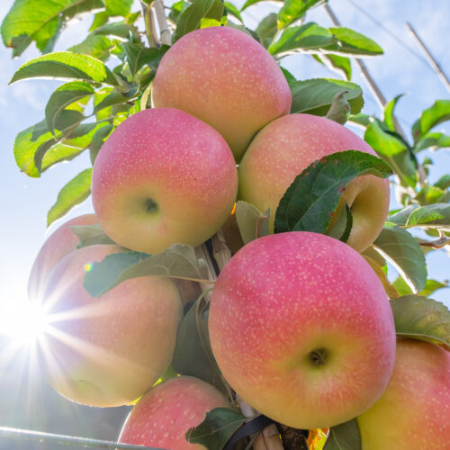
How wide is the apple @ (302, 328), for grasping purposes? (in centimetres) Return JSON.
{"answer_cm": 8.5}
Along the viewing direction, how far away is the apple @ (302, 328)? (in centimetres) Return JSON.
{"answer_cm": 28.1}
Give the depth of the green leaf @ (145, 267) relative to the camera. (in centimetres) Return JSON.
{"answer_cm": 31.8}
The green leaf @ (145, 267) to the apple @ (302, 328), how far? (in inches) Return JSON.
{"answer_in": 3.2}
